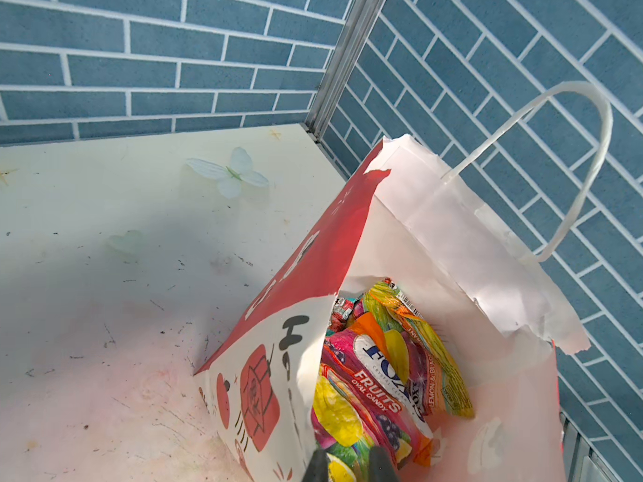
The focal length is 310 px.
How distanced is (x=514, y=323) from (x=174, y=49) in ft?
1.59

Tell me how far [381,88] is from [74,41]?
441 millimetres

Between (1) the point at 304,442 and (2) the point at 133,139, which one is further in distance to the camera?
(2) the point at 133,139

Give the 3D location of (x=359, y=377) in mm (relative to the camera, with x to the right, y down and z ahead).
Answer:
(30, 103, 237)

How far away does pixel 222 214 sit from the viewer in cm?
45.3

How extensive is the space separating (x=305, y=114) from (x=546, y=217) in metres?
0.49

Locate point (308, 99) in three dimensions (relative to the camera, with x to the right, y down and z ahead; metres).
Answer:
(-0.022, -0.258, 0.668)

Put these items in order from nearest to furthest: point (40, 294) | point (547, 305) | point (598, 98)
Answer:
point (547, 305) → point (40, 294) → point (598, 98)

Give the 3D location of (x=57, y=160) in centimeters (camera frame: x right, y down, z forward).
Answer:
(-30.0, -8.3, 40.0)

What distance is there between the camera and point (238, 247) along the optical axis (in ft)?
1.42

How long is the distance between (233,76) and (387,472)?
0.55m

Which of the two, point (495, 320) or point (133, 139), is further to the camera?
point (133, 139)

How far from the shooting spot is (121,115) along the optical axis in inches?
17.98

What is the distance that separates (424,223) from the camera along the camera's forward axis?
20.2 centimetres

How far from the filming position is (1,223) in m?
0.34

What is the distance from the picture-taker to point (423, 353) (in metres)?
0.25

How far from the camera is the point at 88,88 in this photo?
41.3cm

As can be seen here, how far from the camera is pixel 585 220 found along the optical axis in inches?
16.90

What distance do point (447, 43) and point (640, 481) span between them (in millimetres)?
755

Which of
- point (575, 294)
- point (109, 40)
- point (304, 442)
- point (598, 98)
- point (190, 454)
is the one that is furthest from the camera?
point (575, 294)

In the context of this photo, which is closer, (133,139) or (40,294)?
(40,294)

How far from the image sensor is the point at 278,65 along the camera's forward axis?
0.57 metres

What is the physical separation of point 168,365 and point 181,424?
0.182ft
